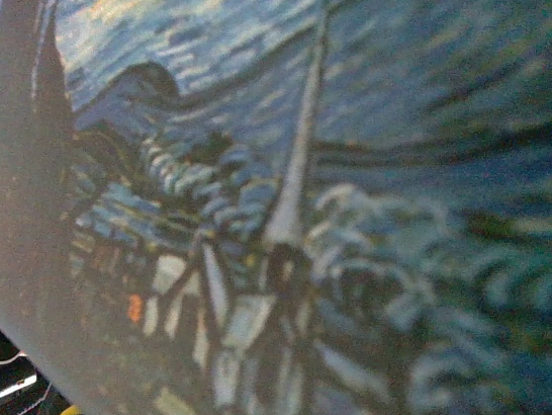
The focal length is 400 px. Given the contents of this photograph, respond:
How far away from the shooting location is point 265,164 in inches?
2.50

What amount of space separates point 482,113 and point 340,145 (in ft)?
0.06

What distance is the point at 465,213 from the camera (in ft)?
0.16

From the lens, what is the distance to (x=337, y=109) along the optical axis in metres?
0.06

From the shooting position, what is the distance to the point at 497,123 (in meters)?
0.05

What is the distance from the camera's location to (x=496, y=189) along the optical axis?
0.05 m

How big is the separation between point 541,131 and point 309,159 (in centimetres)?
2.9

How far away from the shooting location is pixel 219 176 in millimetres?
67

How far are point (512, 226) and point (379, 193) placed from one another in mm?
16

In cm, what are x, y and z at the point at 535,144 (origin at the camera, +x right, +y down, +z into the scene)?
(3.0, -0.7, 4.7)

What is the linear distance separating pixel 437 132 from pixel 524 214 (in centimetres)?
1.4

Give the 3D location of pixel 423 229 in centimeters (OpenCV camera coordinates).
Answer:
(1.9, 0.3, 5.1)

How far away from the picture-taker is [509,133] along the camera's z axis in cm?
4.8

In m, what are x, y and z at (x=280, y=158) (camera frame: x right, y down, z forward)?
(0.001, -0.008, 0.062)

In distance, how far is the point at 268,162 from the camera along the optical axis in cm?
6.3

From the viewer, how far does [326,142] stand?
0.06 m
